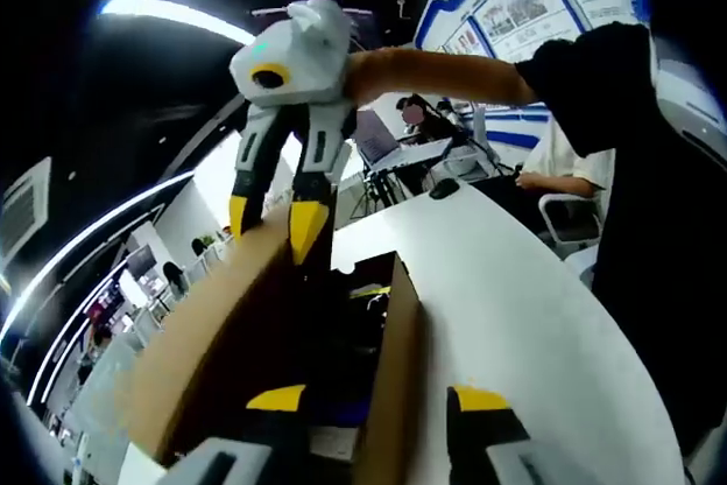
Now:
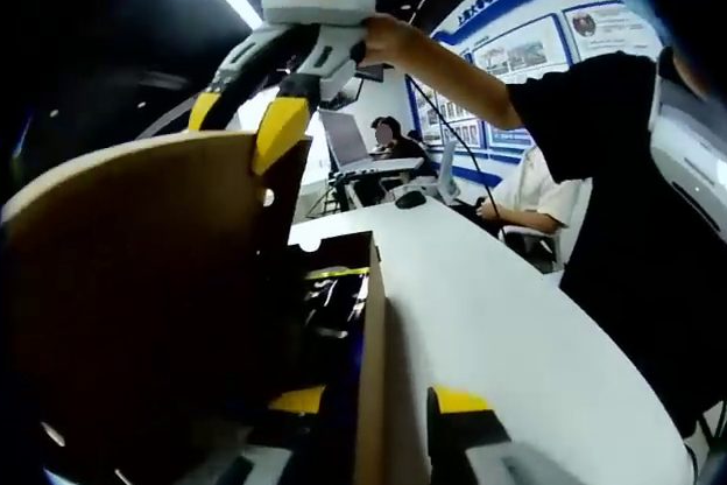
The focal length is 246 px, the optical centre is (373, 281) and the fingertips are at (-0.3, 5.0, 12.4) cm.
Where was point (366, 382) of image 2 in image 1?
[381, 388]
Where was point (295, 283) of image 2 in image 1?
[340, 303]
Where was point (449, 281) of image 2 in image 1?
[475, 278]
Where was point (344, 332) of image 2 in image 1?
[372, 349]
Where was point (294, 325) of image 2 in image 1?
[339, 343]
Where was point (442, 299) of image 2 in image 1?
[467, 297]
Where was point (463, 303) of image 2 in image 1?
[485, 301]
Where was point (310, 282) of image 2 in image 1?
[352, 300]
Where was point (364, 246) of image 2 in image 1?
[389, 268]
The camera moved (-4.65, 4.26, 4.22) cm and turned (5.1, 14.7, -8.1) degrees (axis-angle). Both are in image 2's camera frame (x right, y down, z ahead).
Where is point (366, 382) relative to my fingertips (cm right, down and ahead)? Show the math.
Same point in image 1: (381, 388)
Lens distortion: small
Corrected for the turn = (381, 388) rotated by (-5.1, -14.7, 8.1) degrees = (298, 415)
Disparity in x = 298 - 366 = -68 px
Pixels from centre = 298 - 373 = -75 px
Depth = (focal length * move right - pixels from centre * move ahead) / disparity = (246 * (-4.65) - (-75) * 4.22) / (-68) = (-1143.9 - (-316.5)) / (-68) = -827.4 / (-68) = 12.2 cm
Right of the camera: about -0.4 cm
Down from the camera: about 5.3 cm
Offset = (right, down, depth) - fingertips = (-0.4, 5.3, 12.2) - (-0.3, 5.0, 12.4) = (-0.1, 0.3, -0.2) cm
Would the fingertips close on that exact spot? yes
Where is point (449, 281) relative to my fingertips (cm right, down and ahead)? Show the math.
Same point in image 1: (475, 278)
Lens distortion: too large to triangulate
Depth by eye: about 32.1 cm
Right of the camera: about 10.2 cm
Down from the camera: about 0.0 cm
Offset = (right, down, depth) - fingertips = (10.2, 0.0, 32.1) - (-0.3, 5.0, 12.4) = (10.5, -5.0, 19.7) cm
Would the fingertips close on that exact spot? no
